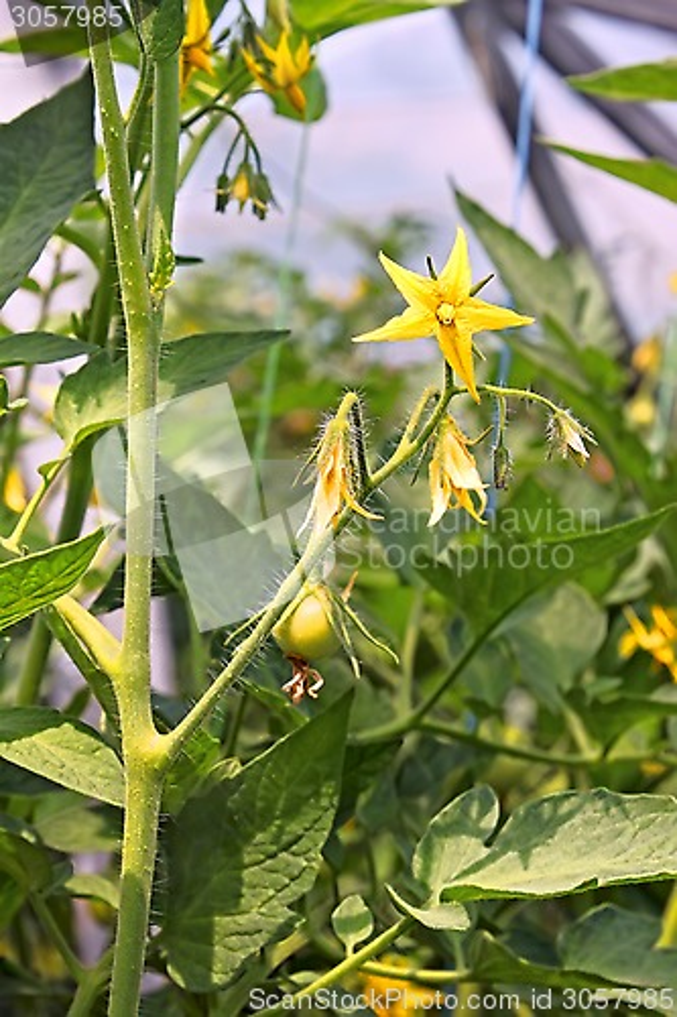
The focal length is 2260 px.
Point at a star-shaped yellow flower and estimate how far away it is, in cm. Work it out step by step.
Pixel: (444, 312)
Endpoints: (379, 257), (529, 324)
Apparent span = √((529 - 379)² + (324 - 257)²) = 164 px
True span ≈ 2.8 cm
Distance from the camera = focal length × true span / apparent span = 2260 × 2.8 / 164 = 38.6 cm
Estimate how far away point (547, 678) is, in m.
0.557
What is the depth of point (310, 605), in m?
0.380
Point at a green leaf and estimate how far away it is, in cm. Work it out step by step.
Pixel: (251, 853)
Endpoints: (177, 981), (344, 696)
Apparent span = √((344 - 177)² + (981 - 696)²) = 330 px
True span ≈ 6.1 cm
Distance from the camera = focal length × true span / apparent span = 2260 × 6.1 / 330 = 41.8 cm
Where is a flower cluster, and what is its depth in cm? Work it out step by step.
Pixel: (421, 434)
Endpoints: (287, 690), (466, 243)
Apparent span = √((466 - 287)² + (690 - 243)²) = 482 px
True span ≈ 8.1 cm
Distance from the camera = focal length × true span / apparent span = 2260 × 8.1 / 482 = 38.0 cm
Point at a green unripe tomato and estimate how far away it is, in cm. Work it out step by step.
Pixel: (308, 627)
Endpoints: (297, 655), (324, 588)
Apparent span = √((324 - 297)² + (655 - 588)²) = 72 px
True span ≈ 1.2 cm
Distance from the camera = focal length × true span / apparent span = 2260 × 1.2 / 72 = 37.7 cm
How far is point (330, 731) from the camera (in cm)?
41.9
